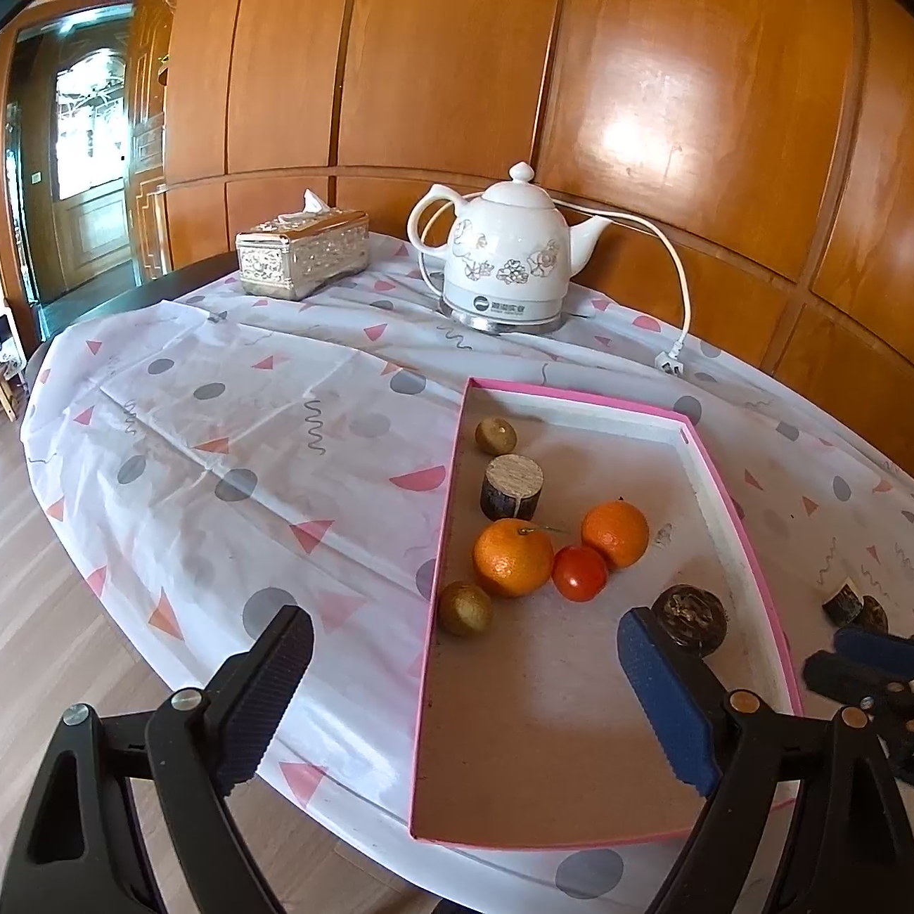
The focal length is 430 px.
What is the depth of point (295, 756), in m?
0.164
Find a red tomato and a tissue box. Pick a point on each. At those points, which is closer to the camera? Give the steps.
Red tomato: at (578, 566), depth ≈ 21.1 cm
Tissue box: at (297, 252), depth ≈ 45.8 cm
Compare the depths: 21.1 < 45.8
Closer: red tomato
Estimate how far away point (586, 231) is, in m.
0.416
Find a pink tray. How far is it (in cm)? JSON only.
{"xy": [539, 750], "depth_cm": 16.4}
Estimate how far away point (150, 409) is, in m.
0.307
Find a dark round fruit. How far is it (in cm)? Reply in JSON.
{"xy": [687, 614], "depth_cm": 19.5}
